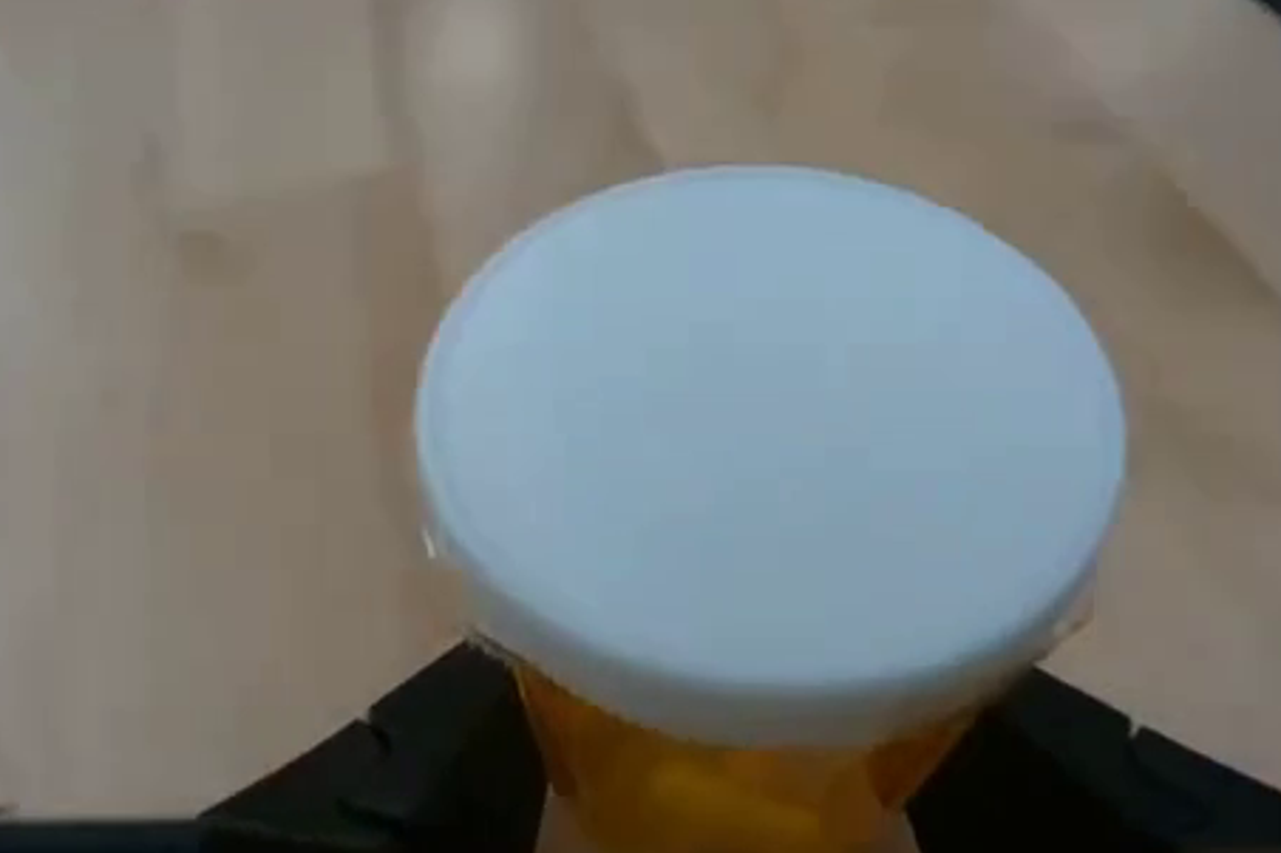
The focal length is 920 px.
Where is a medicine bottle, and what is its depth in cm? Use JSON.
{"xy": [763, 432], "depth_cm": 6.2}
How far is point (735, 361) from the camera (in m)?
0.064
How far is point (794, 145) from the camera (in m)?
0.190
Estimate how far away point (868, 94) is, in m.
0.202
